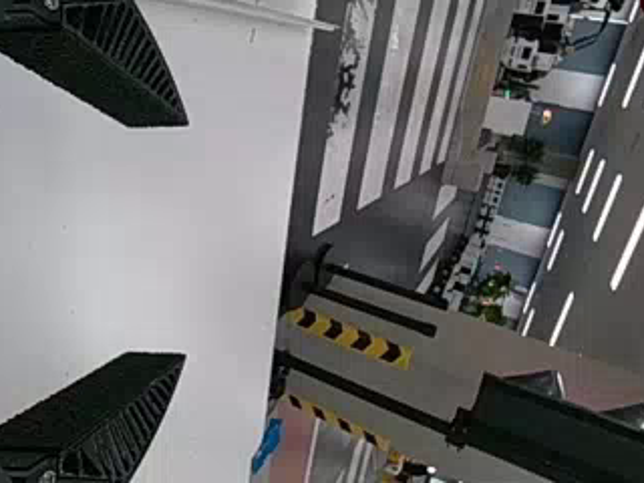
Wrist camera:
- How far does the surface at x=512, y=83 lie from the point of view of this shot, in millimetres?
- The surface at x=512, y=83 sits about 8824 millimetres away.
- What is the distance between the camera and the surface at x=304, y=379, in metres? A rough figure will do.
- I'd say 2.89 metres.
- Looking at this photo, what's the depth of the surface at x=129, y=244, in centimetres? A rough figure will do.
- Roughly 43 centimetres from the viewpoint.
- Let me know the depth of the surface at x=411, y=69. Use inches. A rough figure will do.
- About 140 inches from the camera.
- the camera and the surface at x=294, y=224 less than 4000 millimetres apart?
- yes
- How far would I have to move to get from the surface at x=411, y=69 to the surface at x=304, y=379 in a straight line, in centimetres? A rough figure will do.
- Best guess: 257 centimetres.
